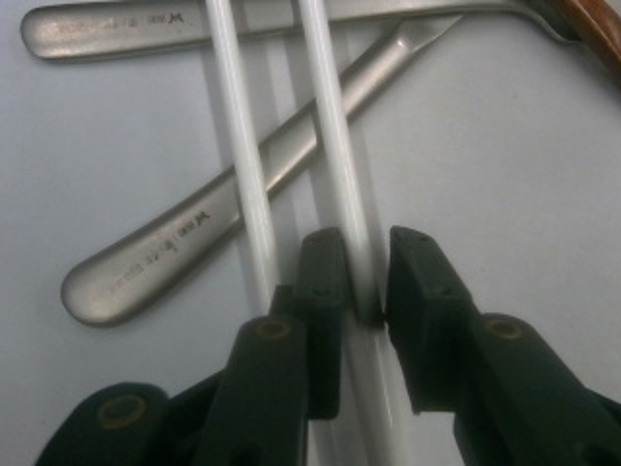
Question: The spot at (412, 237) or the spot at (404, 30), farther from camera?
1: the spot at (404, 30) 2: the spot at (412, 237)
Answer: 1

Question: Where along the depth axis is the spot at (530, 290), counting from the camera?
1: 11.6 centimeters 2: 22.9 centimeters 3: 16.3 centimeters 4: 8.3 centimeters
Answer: 1

Question: Please determine how far apart the spot at (571, 90) and the spot at (214, 53) are.
1: 4.8 centimeters 2: 10.1 centimeters
Answer: 2

Question: Determine whether the spot at (571, 90) or the spot at (391, 301) is closer to the camera.
1: the spot at (391, 301) 2: the spot at (571, 90)
Answer: 1

Question: depth of the spot at (214, 53)
1: 112.6 centimeters 2: 51.7 centimeters 3: 10.9 centimeters 4: 23.8 centimeters
Answer: 3

Question: I'm wondering how far the spot at (404, 30) is from the spot at (74, 301).
1: 6.3 centimeters 2: 3.7 centimeters 3: 10.8 centimeters
Answer: 3

Question: Guess how far the spot at (74, 301) is from the lens.
1: 4.8 centimeters 2: 10.4 centimeters 3: 2.3 centimeters
Answer: 2

